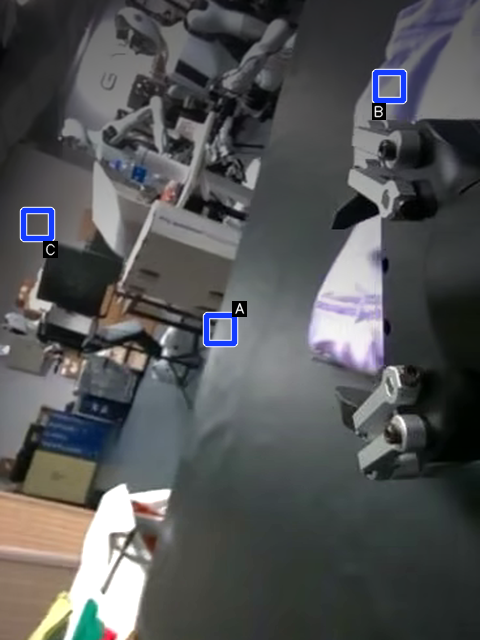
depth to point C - 586.7 centimetres.
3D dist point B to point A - 37.9 centimetres.
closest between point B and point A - Point B.
